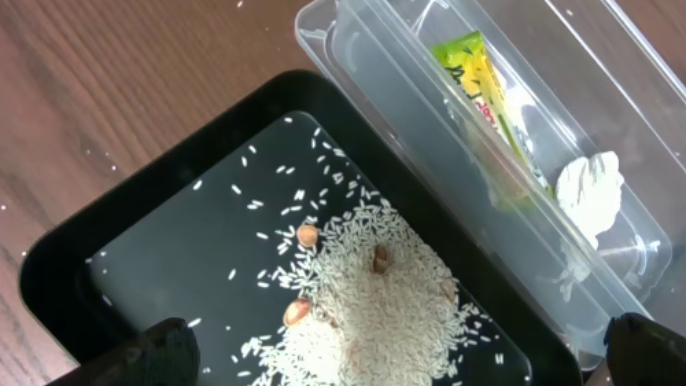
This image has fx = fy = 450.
Query: Where is the black tray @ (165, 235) left-right relative to the gripper fingers, and how far?
Result: 13.9 cm left
Query: Is the black tray beyond where the jaws end up after a 20 cm advance along their pointing direction?
Result: No
